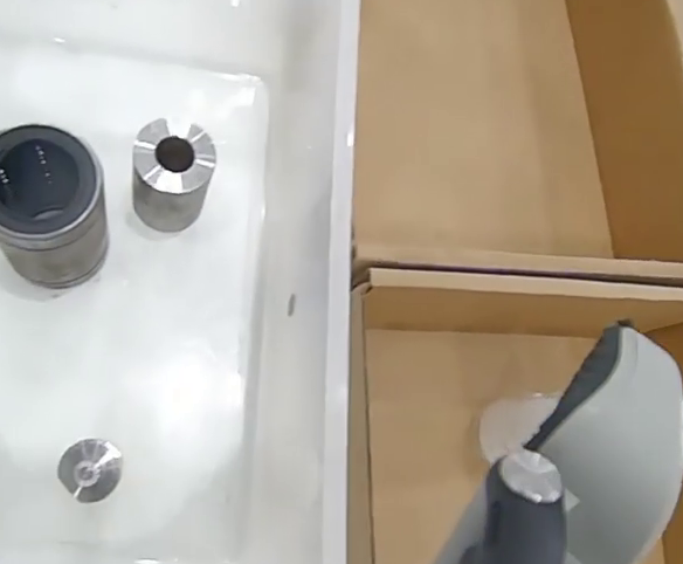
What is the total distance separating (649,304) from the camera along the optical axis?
30.0cm

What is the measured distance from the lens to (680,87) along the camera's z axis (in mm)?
346

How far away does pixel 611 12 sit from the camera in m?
0.390

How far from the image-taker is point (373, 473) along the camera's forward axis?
0.285 m

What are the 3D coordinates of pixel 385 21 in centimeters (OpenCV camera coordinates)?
(2.6, -16.4, 36.7)

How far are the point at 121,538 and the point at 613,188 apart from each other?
13.91 inches

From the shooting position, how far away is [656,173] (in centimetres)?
35.6

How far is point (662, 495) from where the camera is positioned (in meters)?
0.091

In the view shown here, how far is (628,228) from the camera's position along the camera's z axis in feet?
1.209

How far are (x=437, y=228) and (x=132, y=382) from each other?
0.632ft

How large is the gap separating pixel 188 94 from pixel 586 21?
0.278 m

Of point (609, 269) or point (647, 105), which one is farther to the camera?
point (647, 105)

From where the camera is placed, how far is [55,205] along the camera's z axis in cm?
25.2

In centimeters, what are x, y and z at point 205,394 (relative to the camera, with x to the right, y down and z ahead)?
(-6.8, 5.6, 27.1)

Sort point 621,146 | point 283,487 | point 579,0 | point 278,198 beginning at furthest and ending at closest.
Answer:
point 579,0 > point 621,146 > point 278,198 > point 283,487

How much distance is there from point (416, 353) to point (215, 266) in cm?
11.8

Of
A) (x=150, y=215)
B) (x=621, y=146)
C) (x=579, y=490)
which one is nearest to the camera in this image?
(x=579, y=490)

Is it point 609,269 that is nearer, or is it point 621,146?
point 609,269

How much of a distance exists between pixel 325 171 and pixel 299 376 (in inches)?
3.28

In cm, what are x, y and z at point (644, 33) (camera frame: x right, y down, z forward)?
(18.3, -15.1, 36.8)

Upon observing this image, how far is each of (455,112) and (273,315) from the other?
0.181 metres

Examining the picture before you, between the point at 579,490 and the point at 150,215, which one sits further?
the point at 150,215

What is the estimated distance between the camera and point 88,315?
10.28 inches
